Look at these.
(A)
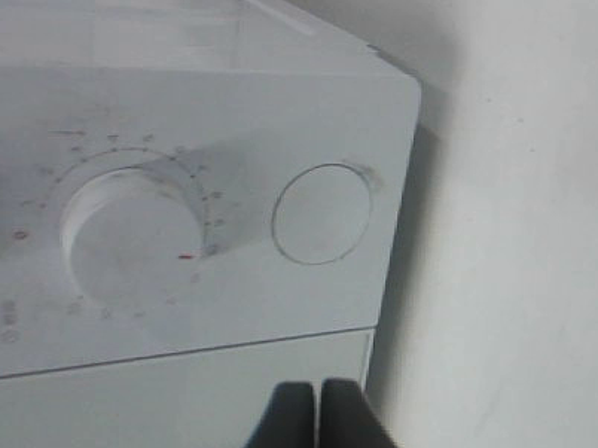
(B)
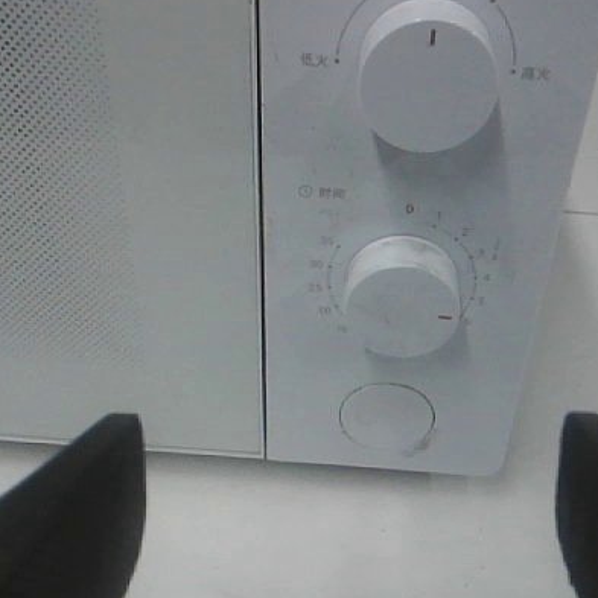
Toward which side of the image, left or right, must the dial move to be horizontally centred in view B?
Left.
